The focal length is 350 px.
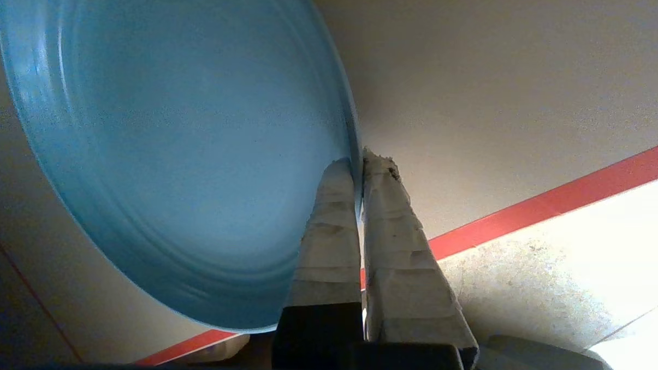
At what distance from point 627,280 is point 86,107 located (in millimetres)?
720

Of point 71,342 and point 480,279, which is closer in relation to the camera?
point 71,342

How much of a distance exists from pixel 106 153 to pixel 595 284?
691 millimetres

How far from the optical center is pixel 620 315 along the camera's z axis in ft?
1.839

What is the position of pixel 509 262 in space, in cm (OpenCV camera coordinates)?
(32.0, 13.7, 61.8)

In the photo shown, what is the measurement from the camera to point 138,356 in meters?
0.303

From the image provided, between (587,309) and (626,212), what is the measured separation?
18.0 centimetres

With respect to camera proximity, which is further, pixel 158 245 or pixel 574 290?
pixel 574 290

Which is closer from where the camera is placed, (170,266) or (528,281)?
(170,266)

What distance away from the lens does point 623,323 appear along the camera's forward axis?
56.2cm

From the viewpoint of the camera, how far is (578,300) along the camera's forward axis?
58.4cm

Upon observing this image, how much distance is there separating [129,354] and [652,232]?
68.3 cm

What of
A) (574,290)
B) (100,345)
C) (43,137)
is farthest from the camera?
(574,290)

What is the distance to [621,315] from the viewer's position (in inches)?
22.03

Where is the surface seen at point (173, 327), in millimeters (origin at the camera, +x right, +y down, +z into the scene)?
(-112, 103, 253)

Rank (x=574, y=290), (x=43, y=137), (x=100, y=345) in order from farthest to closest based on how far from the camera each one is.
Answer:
1. (x=574, y=290)
2. (x=100, y=345)
3. (x=43, y=137)

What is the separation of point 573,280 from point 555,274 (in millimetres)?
27

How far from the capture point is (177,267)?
0.670ft

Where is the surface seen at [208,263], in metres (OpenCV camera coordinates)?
(-0.069, 0.045, 0.200)

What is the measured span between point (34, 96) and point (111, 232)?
8.3 cm

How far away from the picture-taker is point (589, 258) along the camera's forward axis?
1.825 ft

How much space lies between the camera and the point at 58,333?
368mm

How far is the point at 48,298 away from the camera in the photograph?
1.159ft
